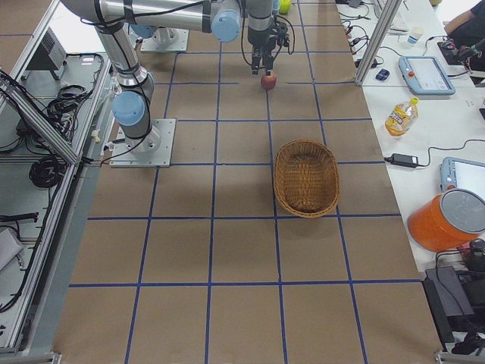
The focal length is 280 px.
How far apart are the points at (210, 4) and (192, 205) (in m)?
0.67
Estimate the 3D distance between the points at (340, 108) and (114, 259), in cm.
115.9
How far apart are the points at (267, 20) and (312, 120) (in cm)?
54.0
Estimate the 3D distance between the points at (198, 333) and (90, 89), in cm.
219.2
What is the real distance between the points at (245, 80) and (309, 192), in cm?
69.9
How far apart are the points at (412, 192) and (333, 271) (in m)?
0.54
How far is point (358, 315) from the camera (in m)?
0.89
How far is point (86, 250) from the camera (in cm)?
100.4
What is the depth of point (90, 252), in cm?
100.2
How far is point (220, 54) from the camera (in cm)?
153.2
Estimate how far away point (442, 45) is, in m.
1.68
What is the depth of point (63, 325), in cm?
88.6
